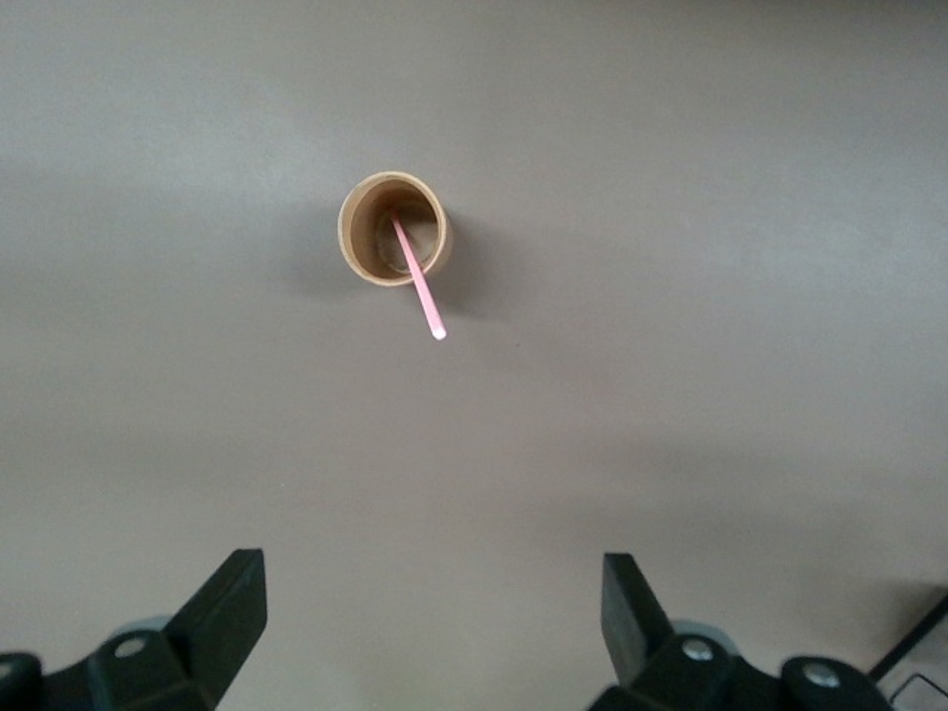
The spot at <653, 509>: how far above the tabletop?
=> 0.0 centimeters
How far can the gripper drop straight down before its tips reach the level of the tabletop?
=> 40.2 centimeters
